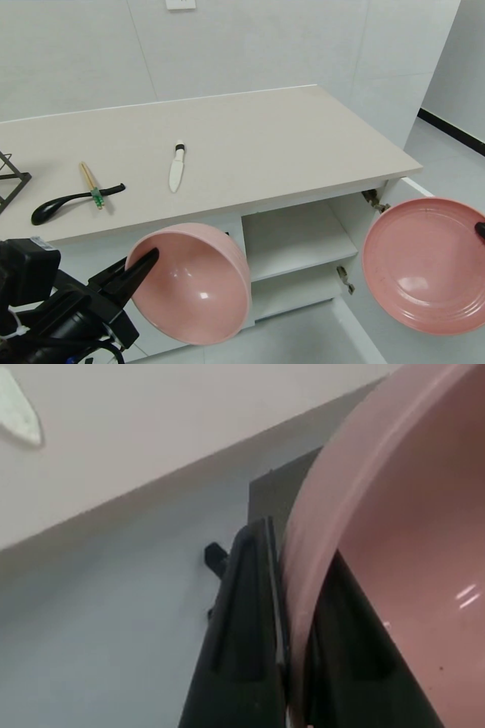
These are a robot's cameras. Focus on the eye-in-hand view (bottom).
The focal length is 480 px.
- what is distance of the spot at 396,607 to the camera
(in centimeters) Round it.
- That's 16 cm.
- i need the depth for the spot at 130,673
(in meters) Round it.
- That's 0.40 m.
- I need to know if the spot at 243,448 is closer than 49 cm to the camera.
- yep
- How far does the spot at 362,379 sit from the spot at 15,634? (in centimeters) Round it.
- That's roughly 29 cm.
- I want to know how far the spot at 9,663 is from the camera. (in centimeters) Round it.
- Its depth is about 29 cm.
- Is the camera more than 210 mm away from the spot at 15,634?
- yep
